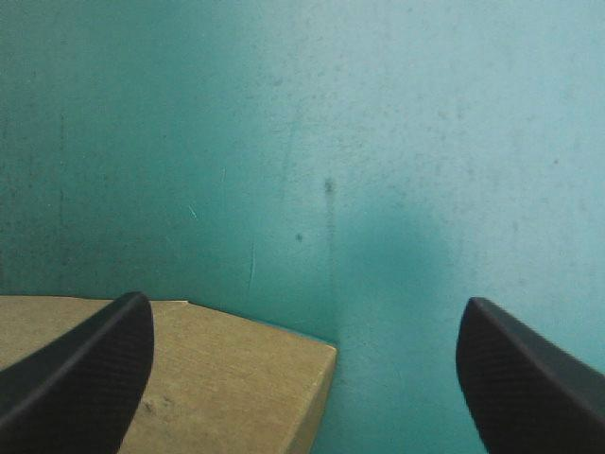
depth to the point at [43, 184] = 13.4 inches
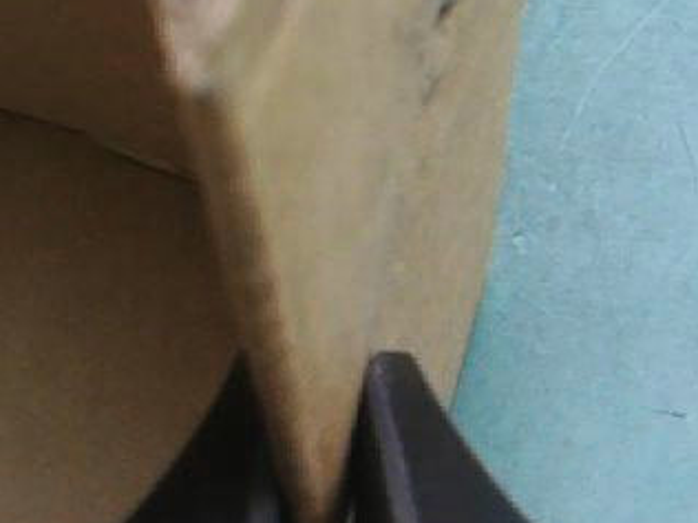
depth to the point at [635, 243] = 9.8 inches
